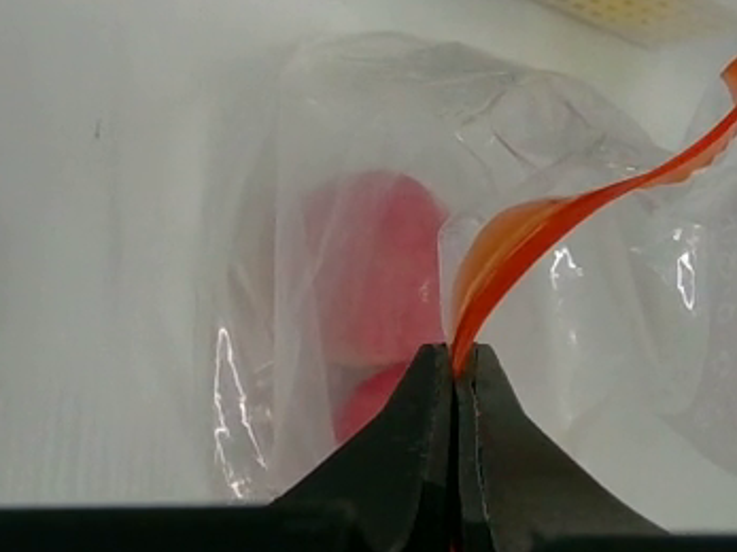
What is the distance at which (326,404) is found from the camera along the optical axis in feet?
1.13

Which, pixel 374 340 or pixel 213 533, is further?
pixel 374 340

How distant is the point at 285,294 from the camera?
34.7cm

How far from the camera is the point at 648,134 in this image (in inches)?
17.25

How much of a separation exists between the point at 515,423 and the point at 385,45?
0.31 m

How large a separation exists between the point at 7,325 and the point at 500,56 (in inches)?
9.98

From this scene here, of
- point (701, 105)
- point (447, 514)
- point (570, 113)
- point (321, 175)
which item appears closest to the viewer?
point (447, 514)

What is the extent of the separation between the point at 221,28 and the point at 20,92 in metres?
0.09

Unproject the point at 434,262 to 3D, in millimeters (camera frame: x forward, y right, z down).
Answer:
(368, 30, -6)

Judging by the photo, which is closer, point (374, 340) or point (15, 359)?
point (15, 359)

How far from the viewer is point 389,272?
36.3cm

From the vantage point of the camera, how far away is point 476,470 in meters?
0.09

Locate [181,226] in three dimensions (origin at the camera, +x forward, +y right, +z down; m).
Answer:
(0.336, -0.073, -0.020)

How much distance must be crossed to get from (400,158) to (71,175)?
138 millimetres

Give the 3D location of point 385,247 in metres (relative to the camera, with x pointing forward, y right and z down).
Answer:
(0.366, 0.008, -0.013)

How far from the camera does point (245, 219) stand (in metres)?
0.35

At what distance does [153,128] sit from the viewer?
1.115 ft

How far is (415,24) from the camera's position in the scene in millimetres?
395

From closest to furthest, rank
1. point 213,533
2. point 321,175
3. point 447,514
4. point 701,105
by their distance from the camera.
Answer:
point 213,533, point 447,514, point 321,175, point 701,105

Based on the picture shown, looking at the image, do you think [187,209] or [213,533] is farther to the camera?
[187,209]

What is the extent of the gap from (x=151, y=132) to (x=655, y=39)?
26.7 cm

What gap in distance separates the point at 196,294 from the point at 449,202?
12.2 centimetres

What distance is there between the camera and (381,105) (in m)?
0.38
